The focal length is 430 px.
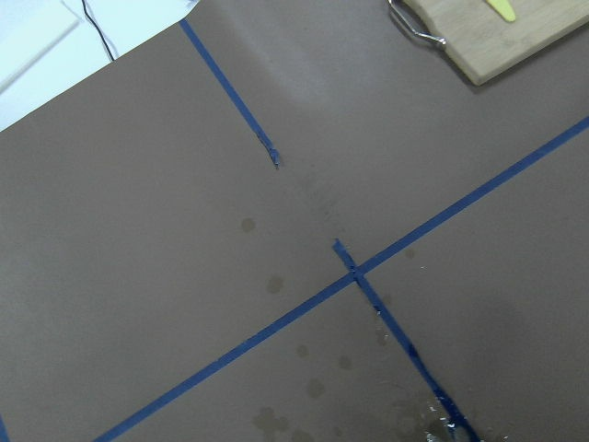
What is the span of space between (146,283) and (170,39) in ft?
1.034

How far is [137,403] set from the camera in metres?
0.433

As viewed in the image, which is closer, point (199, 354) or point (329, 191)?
point (199, 354)

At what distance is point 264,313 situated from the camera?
44.0 cm

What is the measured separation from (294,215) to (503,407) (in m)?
0.269

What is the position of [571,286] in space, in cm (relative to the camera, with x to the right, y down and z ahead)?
(26.1, 6.0, 40.4)

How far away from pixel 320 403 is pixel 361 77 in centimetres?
35.7

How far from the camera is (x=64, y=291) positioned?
0.478m

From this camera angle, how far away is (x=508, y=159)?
0.447 metres

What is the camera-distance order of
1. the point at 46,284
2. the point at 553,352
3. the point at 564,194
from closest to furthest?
1. the point at 553,352
2. the point at 564,194
3. the point at 46,284

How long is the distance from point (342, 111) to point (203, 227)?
0.205 metres

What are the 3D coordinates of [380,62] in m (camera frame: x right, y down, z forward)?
(0.100, -0.189, 0.500)

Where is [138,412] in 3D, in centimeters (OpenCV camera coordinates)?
(-15.8, 19.1, 43.1)

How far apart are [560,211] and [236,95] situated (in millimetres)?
375

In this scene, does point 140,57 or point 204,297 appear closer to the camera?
point 204,297

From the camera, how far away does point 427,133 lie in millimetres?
468

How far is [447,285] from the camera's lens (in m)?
0.421

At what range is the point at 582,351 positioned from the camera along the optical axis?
38.8cm

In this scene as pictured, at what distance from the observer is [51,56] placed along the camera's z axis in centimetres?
70.7

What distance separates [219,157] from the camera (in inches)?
19.54

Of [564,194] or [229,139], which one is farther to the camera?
[229,139]

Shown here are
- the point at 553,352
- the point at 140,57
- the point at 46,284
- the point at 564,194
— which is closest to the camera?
the point at 553,352

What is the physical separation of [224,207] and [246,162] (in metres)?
0.058
